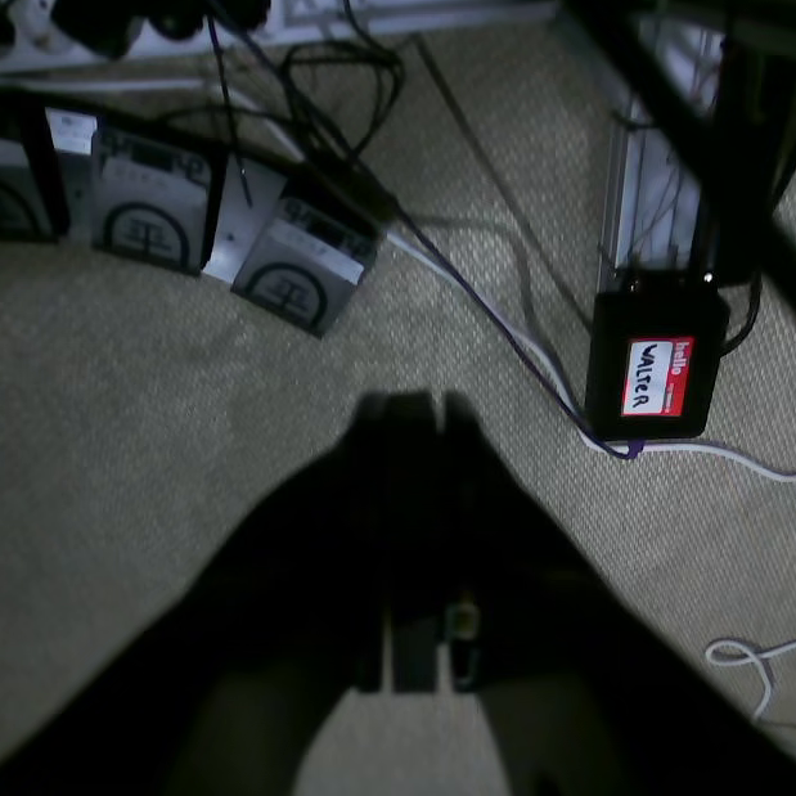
Tell me the width of the black box at (655, 365) in the real world. No need to be exact. Reply in plain English. -> Approximately 0.11 m.
camera to the power strip at (44, 25) distance pls
No need to be exact. Reply in plain English. -> It's roughly 0.44 m from the lens.
Could you work out the distance between the black box at (655, 365) and the power strip at (44, 25)? No need to be exact. Reply in plain English. -> Close to 0.51 m.
For this image, determine the depth of the black box at (655, 365). No need to be exact. Reply in plain English. -> The camera is 0.59 m from the black box at (655, 365).
